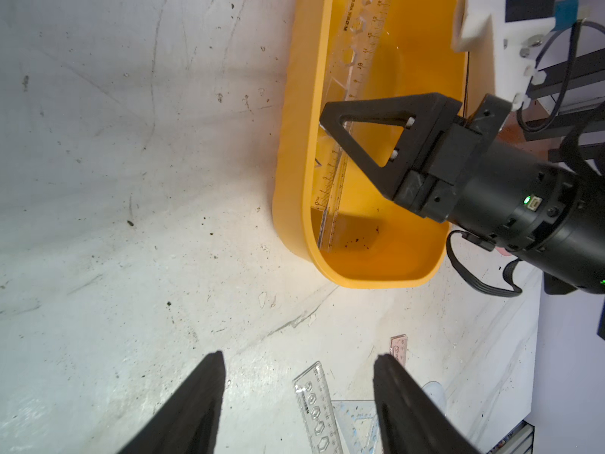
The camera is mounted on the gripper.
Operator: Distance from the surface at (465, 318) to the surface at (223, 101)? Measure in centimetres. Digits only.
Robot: 44.3
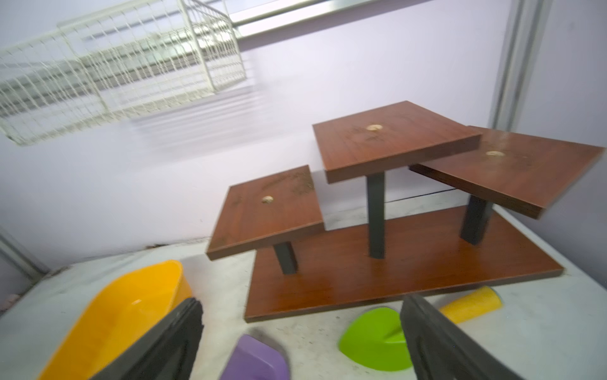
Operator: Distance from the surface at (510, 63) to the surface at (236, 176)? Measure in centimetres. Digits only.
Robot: 53.8
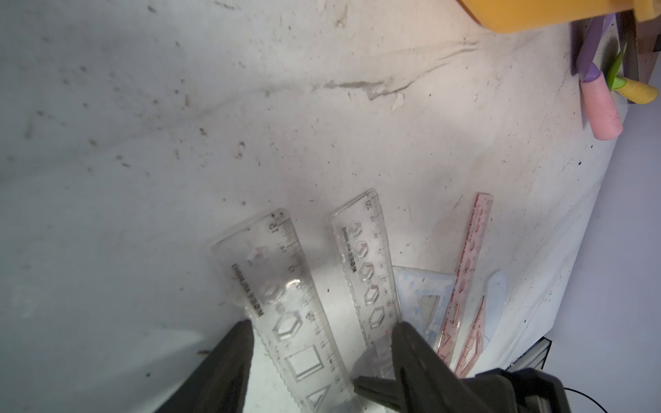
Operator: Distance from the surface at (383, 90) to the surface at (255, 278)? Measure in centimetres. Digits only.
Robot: 9.7
